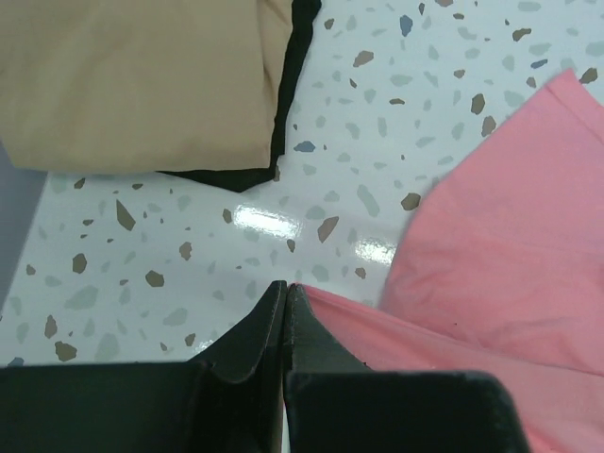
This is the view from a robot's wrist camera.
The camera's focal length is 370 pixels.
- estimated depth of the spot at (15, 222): 0.350 meters
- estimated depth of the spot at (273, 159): 0.336 meters
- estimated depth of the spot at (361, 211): 0.336 meters
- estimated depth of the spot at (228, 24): 0.300 meters
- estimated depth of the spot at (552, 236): 0.325 meters
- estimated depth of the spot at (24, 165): 0.312 meters
